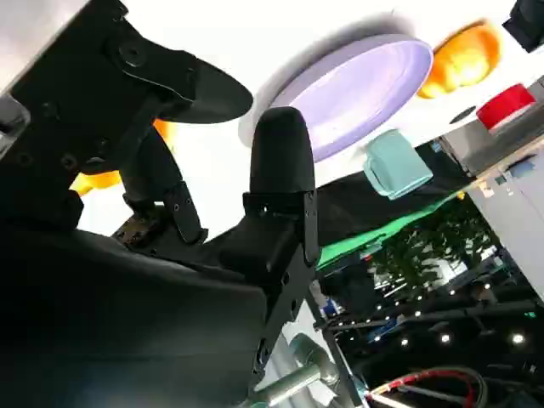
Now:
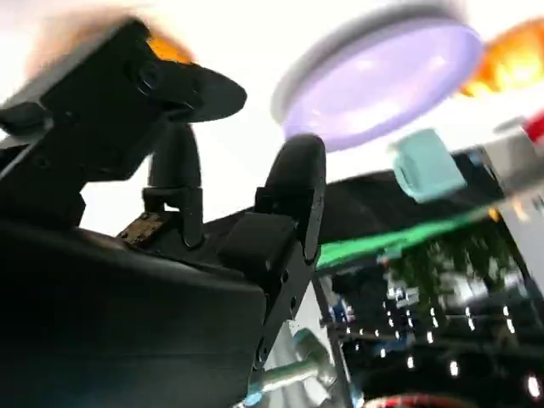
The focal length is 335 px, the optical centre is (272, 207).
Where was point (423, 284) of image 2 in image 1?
[407, 271]
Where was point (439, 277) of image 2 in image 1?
[421, 262]
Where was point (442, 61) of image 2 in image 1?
[398, 72]
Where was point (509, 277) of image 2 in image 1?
[485, 251]
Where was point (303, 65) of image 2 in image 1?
[272, 93]
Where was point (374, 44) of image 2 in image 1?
[336, 67]
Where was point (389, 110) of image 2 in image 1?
[355, 119]
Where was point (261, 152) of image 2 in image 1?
[239, 176]
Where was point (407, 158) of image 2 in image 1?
[377, 159]
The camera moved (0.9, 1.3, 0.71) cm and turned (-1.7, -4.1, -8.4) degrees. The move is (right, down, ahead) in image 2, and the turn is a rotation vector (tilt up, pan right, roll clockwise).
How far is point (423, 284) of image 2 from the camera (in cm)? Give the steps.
Match in image 1: (407, 271)
Lens distortion: small
With the camera's turn undone = (407, 271) rotated by (1.7, 4.1, 8.4) degrees = (424, 284)
Disparity in x = 424 - 423 = 1 px, too small to triangulate
Estimated depth ≈ 377.7 cm
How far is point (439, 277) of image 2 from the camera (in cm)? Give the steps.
Match in image 1: (421, 262)
Lens distortion: small
With the camera's turn undone = (421, 262) rotated by (1.7, 4.1, 8.4) degrees = (440, 277)
Disparity in x = 440 - 439 = 1 px, too small to triangulate
Estimated depth ≈ 369.4 cm
